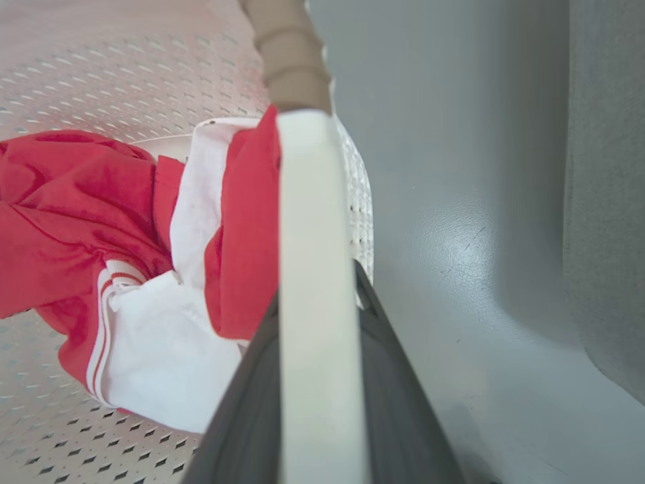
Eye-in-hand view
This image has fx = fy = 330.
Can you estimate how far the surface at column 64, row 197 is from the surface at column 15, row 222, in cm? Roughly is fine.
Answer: From the surface at column 15, row 222 to the surface at column 64, row 197 it is 3 cm.
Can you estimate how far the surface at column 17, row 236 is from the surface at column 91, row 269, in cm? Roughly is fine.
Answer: From the surface at column 91, row 269 to the surface at column 17, row 236 it is 4 cm.
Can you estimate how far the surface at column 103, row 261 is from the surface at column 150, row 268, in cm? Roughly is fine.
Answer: From the surface at column 150, row 268 to the surface at column 103, row 261 it is 2 cm.
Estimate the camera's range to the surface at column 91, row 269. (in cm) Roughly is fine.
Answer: The surface at column 91, row 269 sits 17 cm from the camera.
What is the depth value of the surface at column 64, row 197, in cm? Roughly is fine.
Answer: The surface at column 64, row 197 lies at roughly 16 cm from the camera.
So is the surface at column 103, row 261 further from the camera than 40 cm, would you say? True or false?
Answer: False
